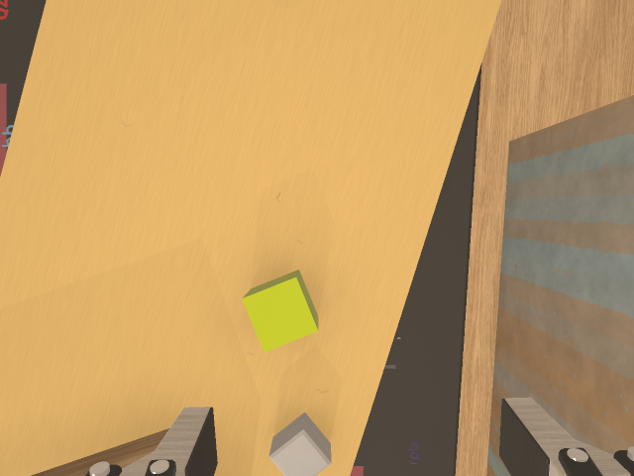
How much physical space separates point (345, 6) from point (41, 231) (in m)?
0.192

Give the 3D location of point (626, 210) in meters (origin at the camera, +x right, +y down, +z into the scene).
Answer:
(0.411, -0.036, 0.602)

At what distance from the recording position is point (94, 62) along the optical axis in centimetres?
22.8

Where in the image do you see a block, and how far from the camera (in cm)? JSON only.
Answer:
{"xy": [300, 448], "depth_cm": 21.6}

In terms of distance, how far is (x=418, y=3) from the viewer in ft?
0.738

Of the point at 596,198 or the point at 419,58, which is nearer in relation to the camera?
the point at 419,58

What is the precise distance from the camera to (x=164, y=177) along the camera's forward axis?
231 millimetres

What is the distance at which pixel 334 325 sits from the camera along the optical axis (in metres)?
0.235

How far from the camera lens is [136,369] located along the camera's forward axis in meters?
0.237

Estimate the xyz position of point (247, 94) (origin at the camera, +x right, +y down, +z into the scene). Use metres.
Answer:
(-0.035, -0.072, 0.228)

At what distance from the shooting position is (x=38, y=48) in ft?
0.747

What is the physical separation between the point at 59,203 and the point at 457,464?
1067 mm

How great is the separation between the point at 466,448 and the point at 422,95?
101.8 cm

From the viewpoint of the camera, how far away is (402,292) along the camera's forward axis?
23.3cm

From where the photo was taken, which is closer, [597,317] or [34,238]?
[34,238]

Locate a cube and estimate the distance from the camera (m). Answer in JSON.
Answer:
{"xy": [281, 310], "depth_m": 0.207}

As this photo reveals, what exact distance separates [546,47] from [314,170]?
0.976m

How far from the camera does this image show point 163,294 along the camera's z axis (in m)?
0.234
